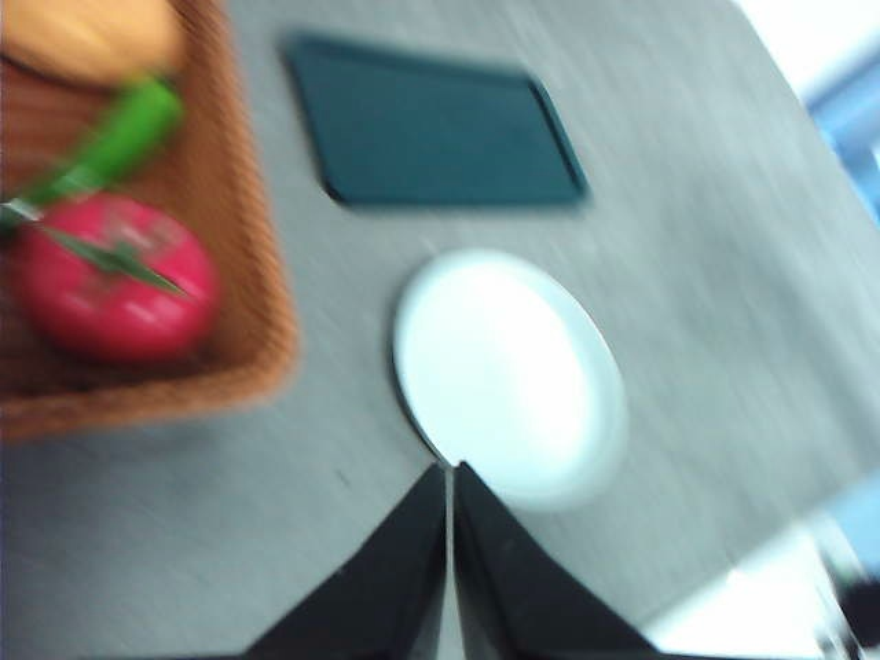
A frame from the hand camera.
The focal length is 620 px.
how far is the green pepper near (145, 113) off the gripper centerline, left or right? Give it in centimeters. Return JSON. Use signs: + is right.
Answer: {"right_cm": -17.1}
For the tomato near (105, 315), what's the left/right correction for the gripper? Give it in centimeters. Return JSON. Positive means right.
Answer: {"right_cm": -14.8}
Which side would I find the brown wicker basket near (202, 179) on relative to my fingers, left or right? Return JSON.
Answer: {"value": "left"}
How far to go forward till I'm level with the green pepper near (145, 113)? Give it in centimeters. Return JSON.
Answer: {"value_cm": 26.5}
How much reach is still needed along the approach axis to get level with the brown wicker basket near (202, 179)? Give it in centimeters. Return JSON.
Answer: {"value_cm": 26.1}
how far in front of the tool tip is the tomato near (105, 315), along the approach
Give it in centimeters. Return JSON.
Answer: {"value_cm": 14.7}
